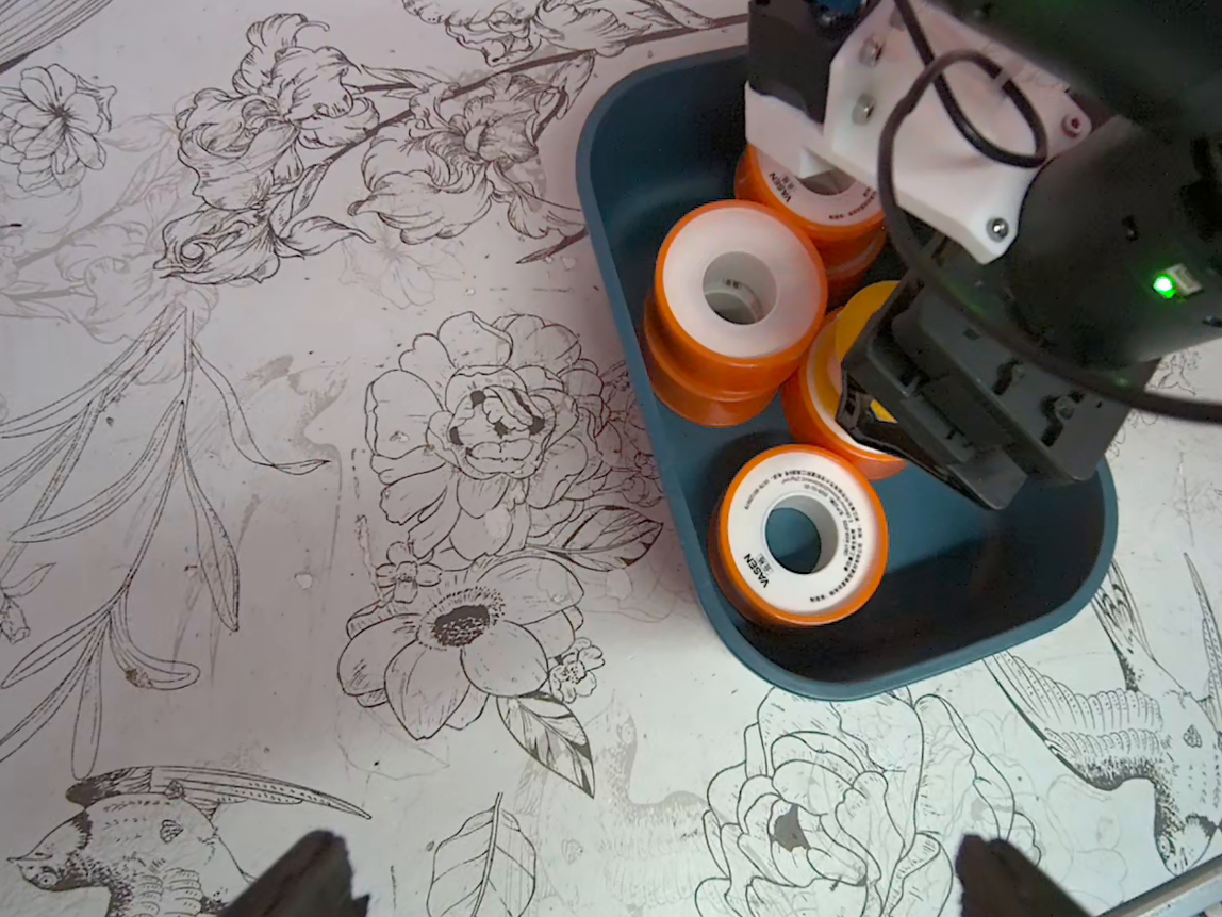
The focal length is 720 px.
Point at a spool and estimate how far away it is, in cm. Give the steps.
Pixel: (797, 476)
Endpoints: (798, 445), (798, 626)
Size in pixels = 626 - 445 = 181 px
True size ≈ 6.9 cm
Depth = focal length · true size / size in pixels = 720 · 6.9 / 181 = 27.4 cm
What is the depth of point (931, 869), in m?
0.289
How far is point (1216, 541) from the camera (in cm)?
33.7
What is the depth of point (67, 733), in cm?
27.2
